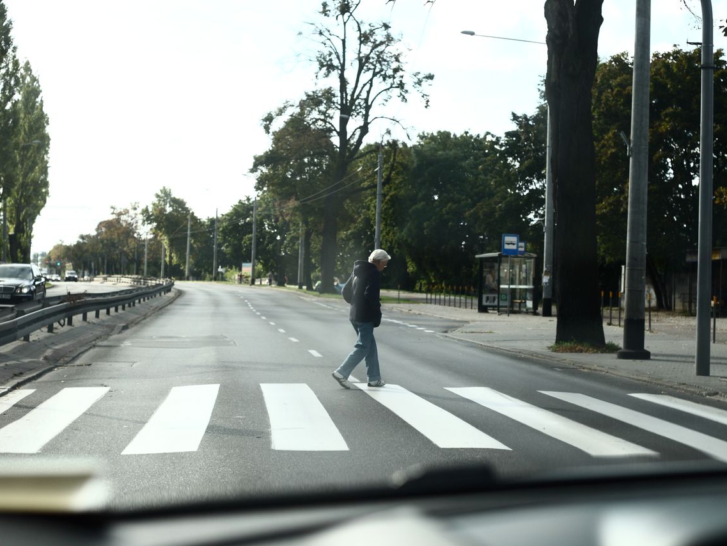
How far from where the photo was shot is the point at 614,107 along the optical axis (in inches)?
1706

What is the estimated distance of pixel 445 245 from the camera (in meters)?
71.8

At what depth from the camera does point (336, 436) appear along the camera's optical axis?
24.3ft

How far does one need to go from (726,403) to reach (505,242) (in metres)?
24.4

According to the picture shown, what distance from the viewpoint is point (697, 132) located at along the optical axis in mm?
40951

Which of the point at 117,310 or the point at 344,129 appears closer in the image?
the point at 117,310

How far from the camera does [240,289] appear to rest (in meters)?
73.6

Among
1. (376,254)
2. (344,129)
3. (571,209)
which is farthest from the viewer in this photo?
(344,129)

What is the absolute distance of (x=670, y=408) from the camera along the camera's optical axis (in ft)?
32.7

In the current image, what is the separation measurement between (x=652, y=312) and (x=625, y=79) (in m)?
11.4

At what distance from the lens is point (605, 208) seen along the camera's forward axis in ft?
135

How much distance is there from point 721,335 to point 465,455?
819 inches

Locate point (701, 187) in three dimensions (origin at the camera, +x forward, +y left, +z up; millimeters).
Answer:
(14106, -5463, 1384)

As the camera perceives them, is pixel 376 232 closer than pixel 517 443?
No

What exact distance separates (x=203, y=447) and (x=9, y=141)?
51952mm

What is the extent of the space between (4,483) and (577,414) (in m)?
8.26

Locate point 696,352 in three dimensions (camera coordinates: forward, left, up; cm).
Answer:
(1350, -515, -123)

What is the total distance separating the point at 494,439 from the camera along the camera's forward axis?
291 inches

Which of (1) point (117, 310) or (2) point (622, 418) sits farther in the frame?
(1) point (117, 310)

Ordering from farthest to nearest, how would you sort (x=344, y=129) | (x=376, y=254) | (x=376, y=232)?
(x=344, y=129), (x=376, y=232), (x=376, y=254)

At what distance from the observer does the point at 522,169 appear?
53.5m

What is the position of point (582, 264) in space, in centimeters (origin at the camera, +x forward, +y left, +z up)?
(1860, -466, 19)

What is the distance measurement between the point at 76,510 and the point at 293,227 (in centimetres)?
6982
